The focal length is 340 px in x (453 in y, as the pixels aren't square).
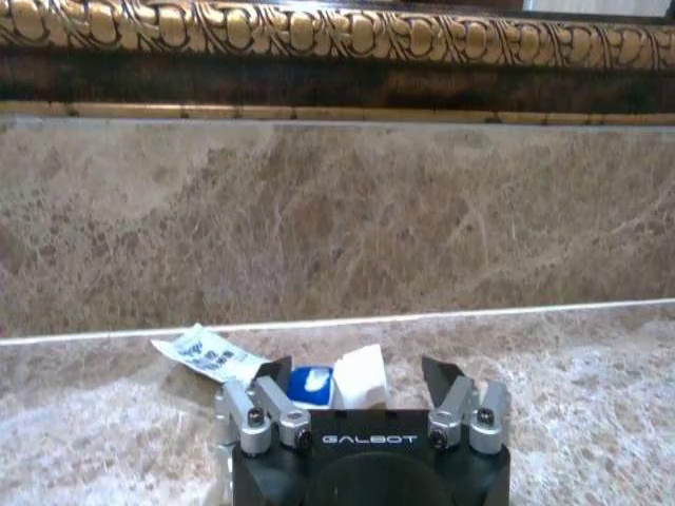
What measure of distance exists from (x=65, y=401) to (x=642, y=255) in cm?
46.7

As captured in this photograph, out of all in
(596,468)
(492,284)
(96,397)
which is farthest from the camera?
(492,284)

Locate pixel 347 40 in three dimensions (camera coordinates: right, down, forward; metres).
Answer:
(0.005, -0.105, 0.220)

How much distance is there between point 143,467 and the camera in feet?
0.594

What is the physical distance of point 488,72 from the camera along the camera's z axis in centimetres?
24.3

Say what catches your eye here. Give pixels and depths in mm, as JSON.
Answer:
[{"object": "blue-and-white packet", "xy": [316, 385], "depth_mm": 214}, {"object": "printed white wrapper", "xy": [206, 353], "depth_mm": 241}]

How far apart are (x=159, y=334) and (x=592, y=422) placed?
0.999 ft

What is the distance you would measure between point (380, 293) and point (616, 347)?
0.625 ft

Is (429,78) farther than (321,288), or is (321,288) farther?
(321,288)

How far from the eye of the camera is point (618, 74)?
0.847ft

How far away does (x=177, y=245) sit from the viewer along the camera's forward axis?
25.5 cm

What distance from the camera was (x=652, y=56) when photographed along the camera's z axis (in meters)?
0.253

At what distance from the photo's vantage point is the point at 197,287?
0.265 meters

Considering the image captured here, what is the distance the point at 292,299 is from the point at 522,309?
0.206m

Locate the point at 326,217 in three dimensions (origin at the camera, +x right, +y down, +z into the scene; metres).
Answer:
(-0.010, -0.024, 0.264)

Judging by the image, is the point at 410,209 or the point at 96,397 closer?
the point at 96,397

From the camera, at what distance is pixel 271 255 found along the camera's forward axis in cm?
26.7

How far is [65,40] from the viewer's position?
0.203 m
